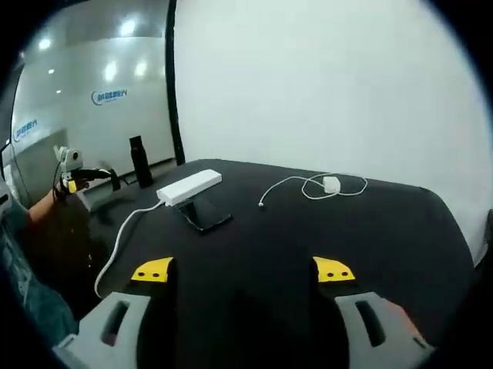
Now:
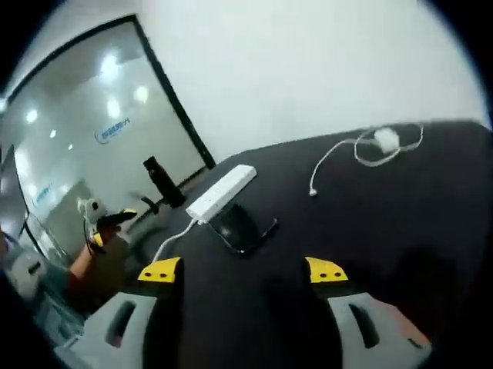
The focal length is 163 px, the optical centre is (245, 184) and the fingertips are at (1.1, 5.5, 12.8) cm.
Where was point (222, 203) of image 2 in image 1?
[189, 194]
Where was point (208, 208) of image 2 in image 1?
[177, 195]
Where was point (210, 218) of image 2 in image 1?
[177, 203]
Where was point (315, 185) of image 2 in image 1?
[264, 201]
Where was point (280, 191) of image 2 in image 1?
[237, 197]
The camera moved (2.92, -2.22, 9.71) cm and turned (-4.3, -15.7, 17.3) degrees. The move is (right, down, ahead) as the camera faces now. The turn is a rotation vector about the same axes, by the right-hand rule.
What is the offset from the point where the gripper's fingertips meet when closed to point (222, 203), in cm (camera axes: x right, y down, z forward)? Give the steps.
In image 1: (189, 194)
Lens distortion: too large to triangulate
Depth ≈ 37.9 cm
Right of the camera ≈ -5.5 cm
Down from the camera ≈ 4.4 cm
From the fingertips = (right, down, depth) - fingertips = (-5.5, 4.4, 37.9) - (1.1, 5.5, 12.8) = (-6.6, -1.1, 25.1) cm
Between the fingers? no
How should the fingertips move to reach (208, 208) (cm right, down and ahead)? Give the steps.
In image 1: (177, 195)
Lens distortion: too large to triangulate
Depth ≈ 35.8 cm
Right of the camera ≈ -8.4 cm
Down from the camera ≈ 5.4 cm
From the fingertips = (right, down, depth) - fingertips = (-8.4, 5.4, 35.8) - (1.1, 5.5, 12.8) = (-9.5, -0.1, 23.0) cm
Between the fingers? no
